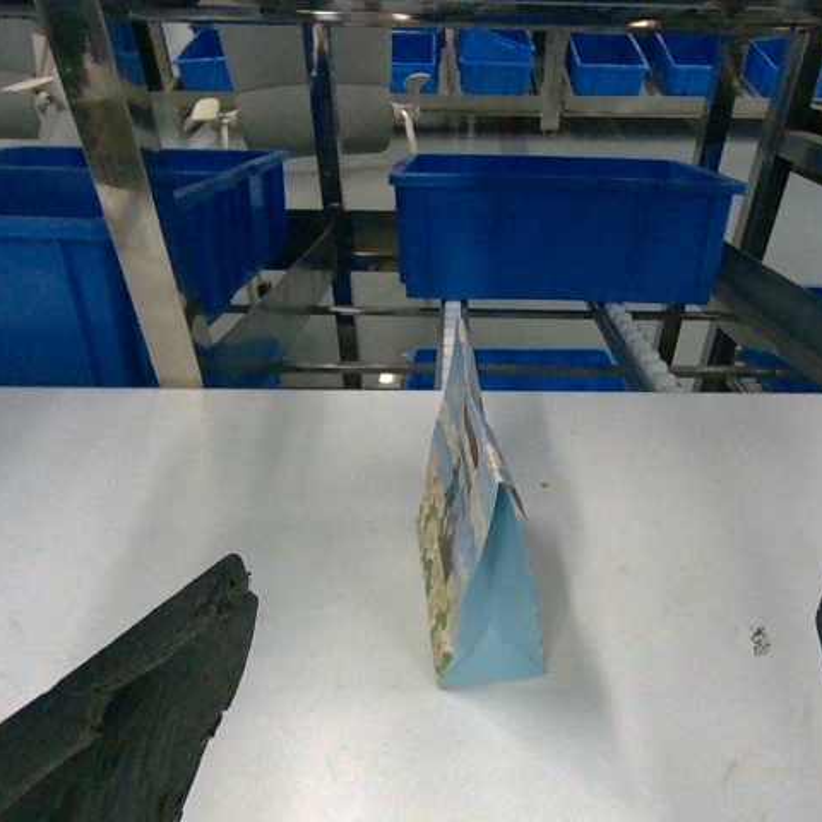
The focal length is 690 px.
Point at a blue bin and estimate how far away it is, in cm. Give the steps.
Pixel: (497, 226)
Opposite edges: (398, 225), (724, 231)
Apparent size = sqrt((724 - 398)^2 + (231 - 225)^2) = 326 px
Real size: about 43.0 cm
Depth = focal length * real size / apparent size = 690 * 43.0 / 326 = 91.0 cm
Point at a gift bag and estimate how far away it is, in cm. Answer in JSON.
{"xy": [482, 591], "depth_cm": 30.8}
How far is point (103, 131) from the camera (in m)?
0.429
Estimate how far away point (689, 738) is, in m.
0.331
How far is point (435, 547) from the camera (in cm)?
39.2
